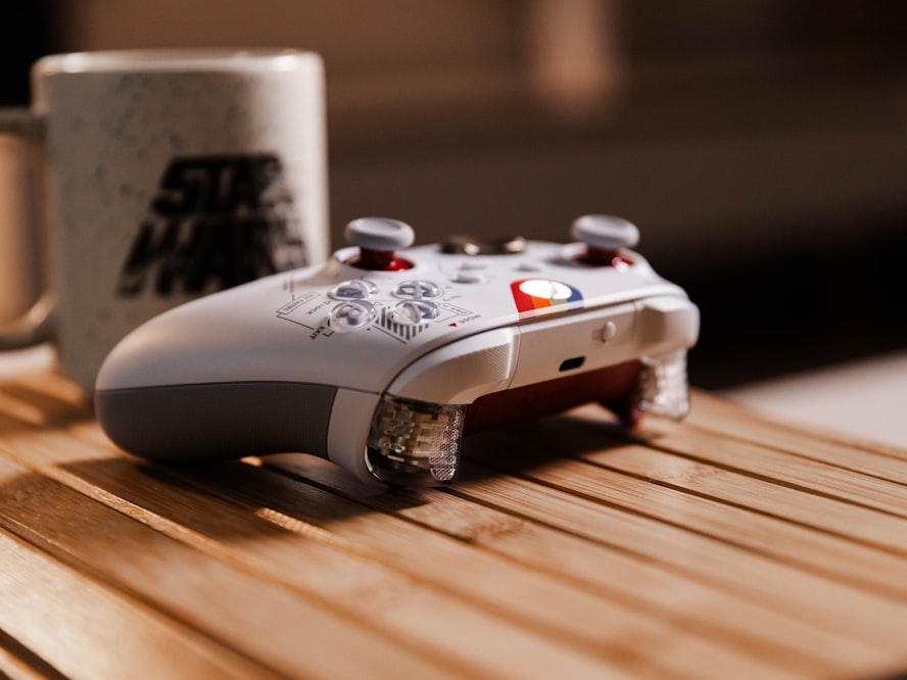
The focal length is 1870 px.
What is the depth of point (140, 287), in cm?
54.2
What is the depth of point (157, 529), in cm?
44.6
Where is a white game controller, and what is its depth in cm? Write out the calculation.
Position in the image: (401, 353)
Endpoints: (95, 398), (696, 308)
Span in pixels = sqrt((696 - 95)^2 + (398 - 308)^2) = 608 px
Actual span ≈ 15.3 cm
Depth = focal length * actual span / span in pixels = 1870 * 15.3 / 608 = 47.1 cm
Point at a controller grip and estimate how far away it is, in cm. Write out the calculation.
Position in the image: (218, 419)
Endpoints: (99, 421), (328, 417)
Span in pixels = sqrt((328 - 99)^2 + (421 - 417)^2) = 229 px
Actual span ≈ 5.8 cm
Depth = focal length * actual span / span in pixels = 1870 * 5.8 / 229 = 47.4 cm
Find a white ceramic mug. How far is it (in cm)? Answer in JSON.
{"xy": [149, 187], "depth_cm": 53.6}
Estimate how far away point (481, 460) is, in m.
0.493
